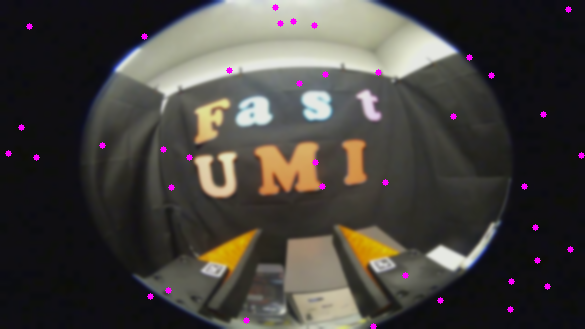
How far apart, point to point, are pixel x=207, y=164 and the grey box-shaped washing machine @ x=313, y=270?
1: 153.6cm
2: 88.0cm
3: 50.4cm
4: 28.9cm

2

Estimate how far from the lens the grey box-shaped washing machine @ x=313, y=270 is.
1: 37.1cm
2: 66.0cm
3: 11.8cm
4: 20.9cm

1

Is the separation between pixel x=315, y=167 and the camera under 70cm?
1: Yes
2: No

2

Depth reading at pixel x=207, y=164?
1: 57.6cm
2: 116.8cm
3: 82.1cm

3

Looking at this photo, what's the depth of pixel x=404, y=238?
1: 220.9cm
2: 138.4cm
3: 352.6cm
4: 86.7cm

4

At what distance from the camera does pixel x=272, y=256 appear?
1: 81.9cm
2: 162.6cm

1

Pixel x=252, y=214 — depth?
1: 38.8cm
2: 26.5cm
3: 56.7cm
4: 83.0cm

4

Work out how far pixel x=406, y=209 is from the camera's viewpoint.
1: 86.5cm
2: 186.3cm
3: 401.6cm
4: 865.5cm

1

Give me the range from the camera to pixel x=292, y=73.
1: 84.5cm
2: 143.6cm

1

